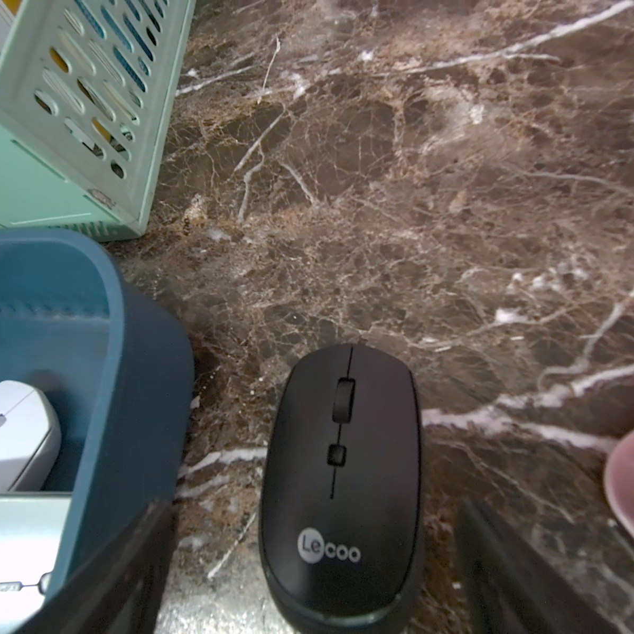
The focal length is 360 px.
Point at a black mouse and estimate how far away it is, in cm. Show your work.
Pixel: (343, 469)
Opposite edges: (262, 490), (421, 487)
Apparent size = sqrt((421 - 262)**2 + (490 - 487)**2) = 159 px
True size ~ 5.5 cm
Distance from the camera = focal length * true size / apparent size = 360 * 5.5 / 159 = 12.5 cm
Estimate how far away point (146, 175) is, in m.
0.22
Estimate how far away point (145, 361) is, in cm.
12.9
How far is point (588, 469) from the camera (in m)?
0.13
